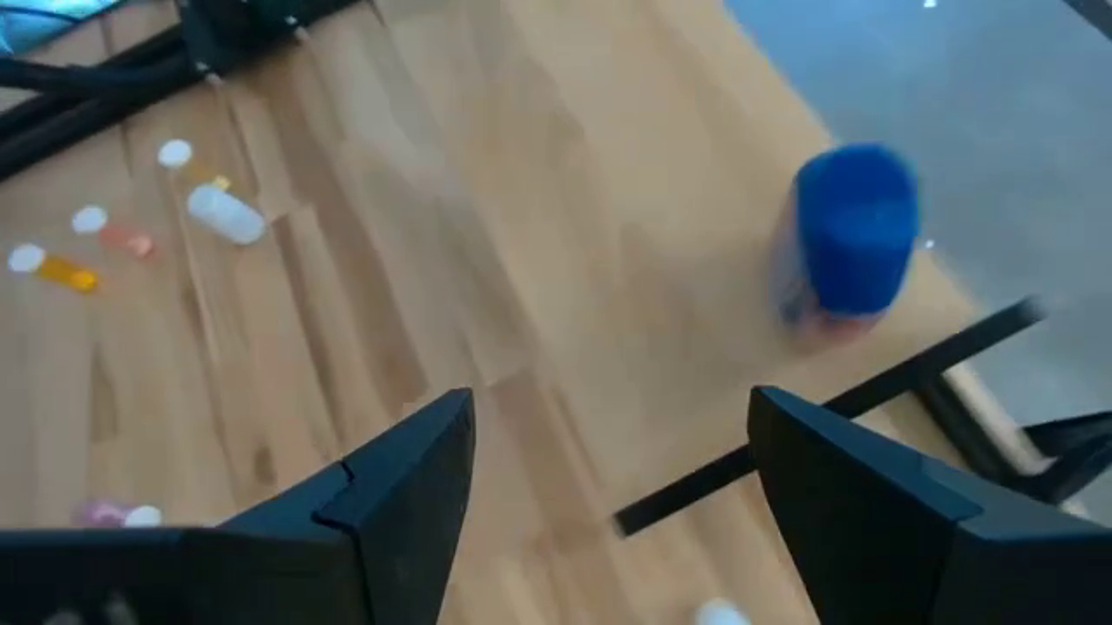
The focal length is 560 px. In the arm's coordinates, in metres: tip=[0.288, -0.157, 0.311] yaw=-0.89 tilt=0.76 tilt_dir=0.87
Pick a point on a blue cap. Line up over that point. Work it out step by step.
Blue cap: pixel (855, 183)
Spot straight below the gripper: (653, 487)
Error right in the picture ≈ 0.081 m
Error up in the picture ≈ 0.097 m
Picture right, in the arm's axes = (cos(yaw), sin(yaw)) = (cos(-0.89), sin(-0.89)) = (0.629, -0.777)
Picture up, in the arm's axes = (-sin(yaw), cos(yaw)) = (0.777, 0.629)
Move = error right · picture right + error up · picture up = 0.081 · (0.629, -0.777) + 0.097 · (0.777, 0.629) = (0.126, -0.002) m
Goal = tip + move = (0.288, -0.157) + (0.126, -0.002) = (0.414, -0.159) m
Length of the move = √(0.126² + (-0.002)²) = 0.126 m
Lined up before moving (within 0.02 m)? 0.126 ≥ 0.02, so no
